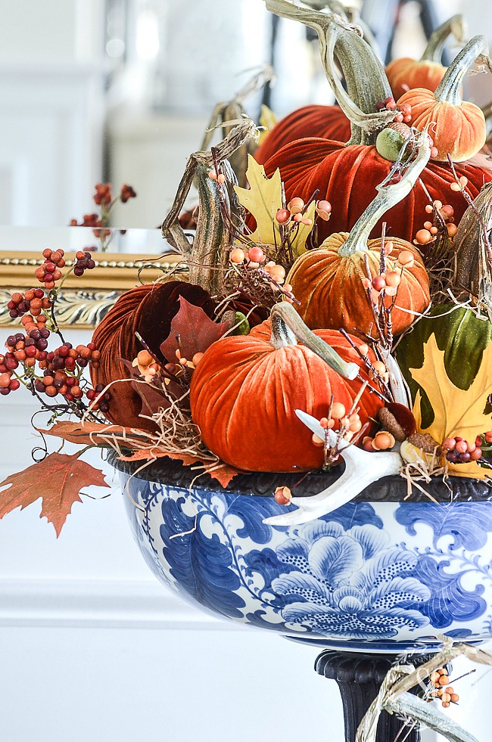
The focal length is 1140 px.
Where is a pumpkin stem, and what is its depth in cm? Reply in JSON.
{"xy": [209, 211], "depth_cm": 79.9}
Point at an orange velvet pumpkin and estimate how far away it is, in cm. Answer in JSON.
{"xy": [362, 183], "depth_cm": 77.6}
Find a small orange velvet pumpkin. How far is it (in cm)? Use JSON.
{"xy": [361, 262], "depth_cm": 71.4}
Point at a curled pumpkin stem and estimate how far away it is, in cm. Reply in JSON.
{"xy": [387, 198], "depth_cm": 70.5}
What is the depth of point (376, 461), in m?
0.658
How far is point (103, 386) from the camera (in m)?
0.782
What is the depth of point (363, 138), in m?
0.821
